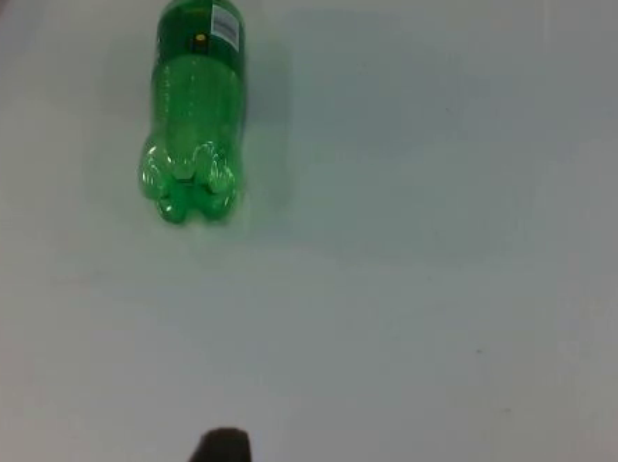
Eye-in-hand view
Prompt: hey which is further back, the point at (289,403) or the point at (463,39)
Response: the point at (463,39)

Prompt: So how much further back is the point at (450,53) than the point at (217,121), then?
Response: around 0.118 m

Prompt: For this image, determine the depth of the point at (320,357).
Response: around 0.454 m

